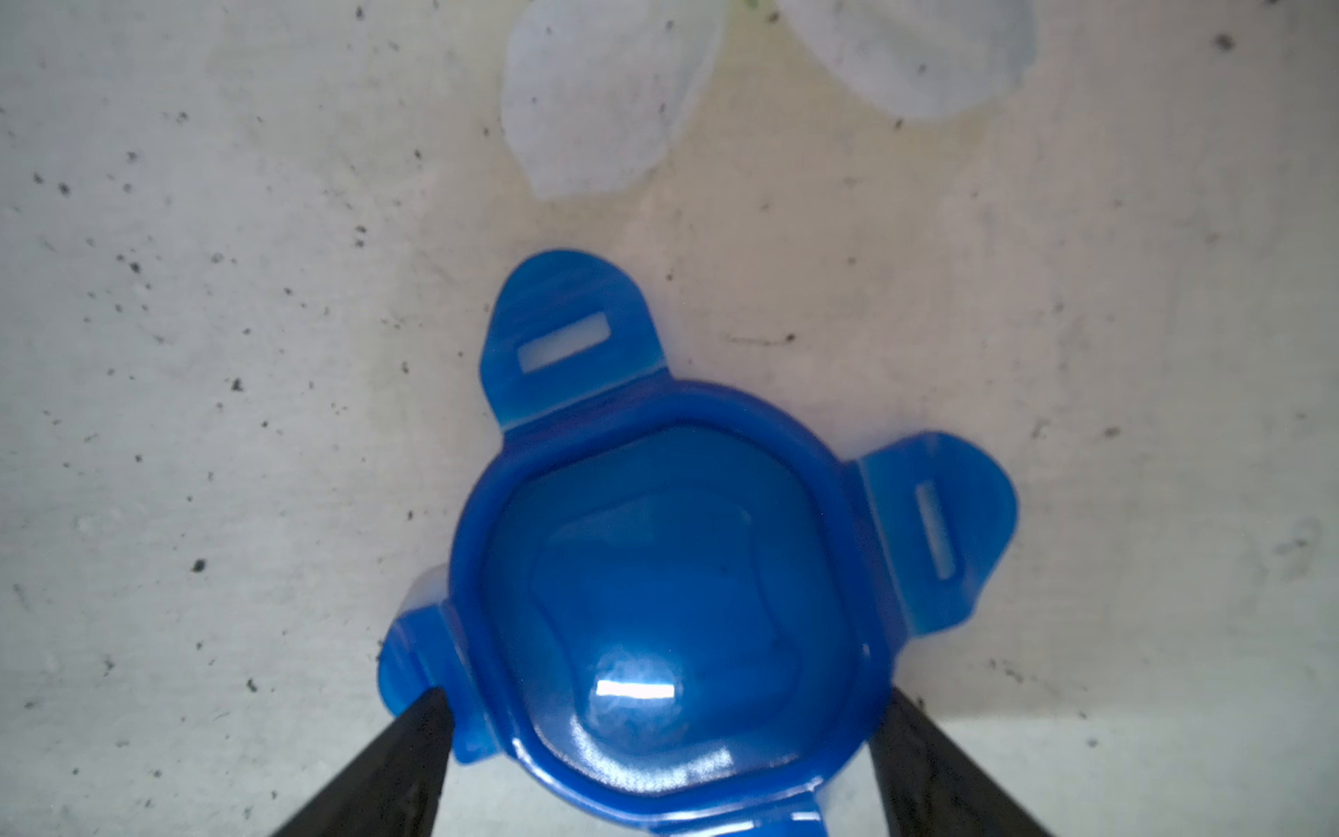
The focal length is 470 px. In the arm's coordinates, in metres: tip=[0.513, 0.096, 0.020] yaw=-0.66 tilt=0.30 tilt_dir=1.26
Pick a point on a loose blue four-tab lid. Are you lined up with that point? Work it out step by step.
Loose blue four-tab lid: pixel (665, 601)
Going straight down, the gripper lands at: (659, 705)
Gap right in the picture ≈ 0.002 m
Gap up in the picture ≈ 0.024 m
Picture right, in the arm's axes = (cos(yaw), sin(yaw)) = (cos(-0.66), sin(-0.66)) = (0.790, -0.613)
Picture up, in the arm's axes = (-sin(yaw), cos(yaw)) = (0.613, 0.790)
Move = gap right * picture right + gap up * picture up = 0.002 * (0.790, -0.613) + 0.024 * (0.613, 0.790) = (0.016, 0.018) m
New position = tip + move = (0.513, 0.096) + (0.016, 0.018) = (0.529, 0.114) m
Length of the move = sqrt(0.016^2 + 0.018^2) = 0.024 m
Lined up (within 0.02 m)? 0.024 >= 0.02, so no
